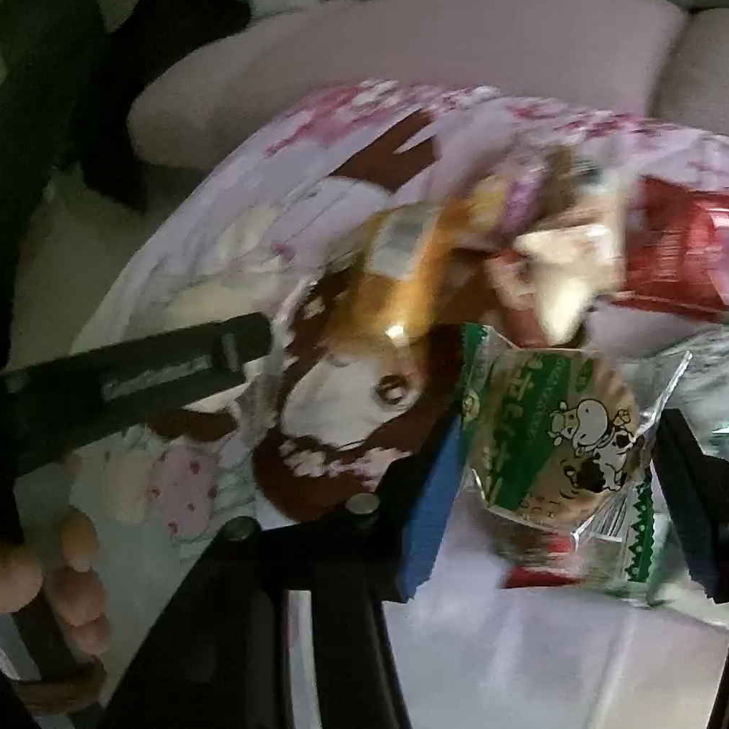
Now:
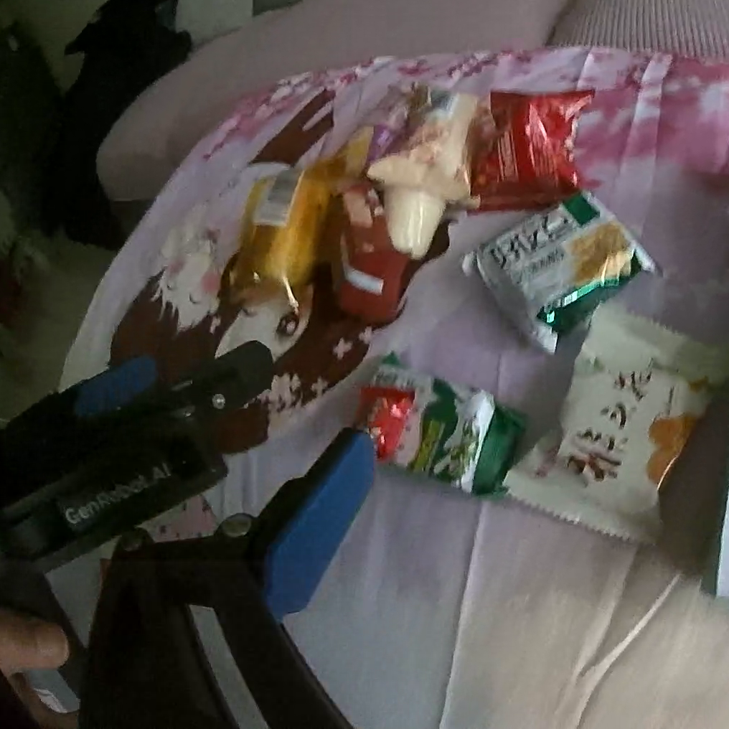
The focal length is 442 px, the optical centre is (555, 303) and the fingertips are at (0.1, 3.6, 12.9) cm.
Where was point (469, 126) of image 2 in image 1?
[622, 210]
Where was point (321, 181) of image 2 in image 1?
[443, 231]
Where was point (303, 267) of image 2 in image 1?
[419, 329]
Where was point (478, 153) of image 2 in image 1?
[631, 243]
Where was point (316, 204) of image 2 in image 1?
[437, 258]
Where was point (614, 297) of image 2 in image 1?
out of view
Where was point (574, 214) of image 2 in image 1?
out of view
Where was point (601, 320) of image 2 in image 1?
out of view
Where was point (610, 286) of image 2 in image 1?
out of view
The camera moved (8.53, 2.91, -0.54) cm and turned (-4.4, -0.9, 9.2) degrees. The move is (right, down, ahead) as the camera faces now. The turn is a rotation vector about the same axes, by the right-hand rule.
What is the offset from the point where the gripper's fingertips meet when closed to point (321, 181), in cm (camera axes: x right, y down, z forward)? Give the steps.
In image 1: (443, 231)
Lens distortion: too large to triangulate
Estimated depth ~ 25.1 cm
Right of the camera ~ -15.2 cm
Down from the camera ~ -7.9 cm
From the fingertips = (right, down, depth) - fingertips = (-15.2, -7.9, 25.1) - (0.1, 3.6, 12.9) = (-15.3, -11.5, 12.2) cm
Would the fingertips close on that exact spot? no
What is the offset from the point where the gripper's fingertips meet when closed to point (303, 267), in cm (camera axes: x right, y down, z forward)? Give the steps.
In image 1: (419, 329)
Lens distortion: too large to triangulate
Estimated depth ~ 23.3 cm
Right of the camera ~ -15.1 cm
Down from the camera ~ -2.2 cm
From the fingertips = (right, down, depth) - fingertips = (-15.1, -2.2, 23.3) - (0.1, 3.6, 12.9) = (-15.2, -5.8, 10.4) cm
Would the fingertips close on that exact spot? no
